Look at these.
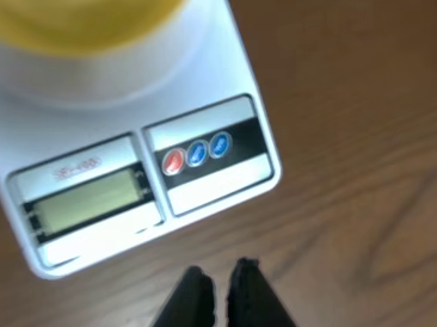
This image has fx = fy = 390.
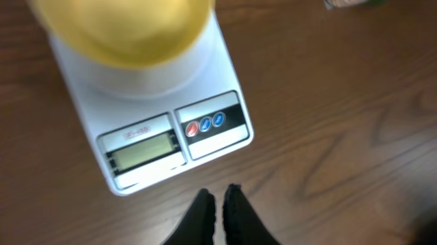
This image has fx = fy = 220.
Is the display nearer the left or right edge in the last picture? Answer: left
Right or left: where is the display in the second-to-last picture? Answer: left
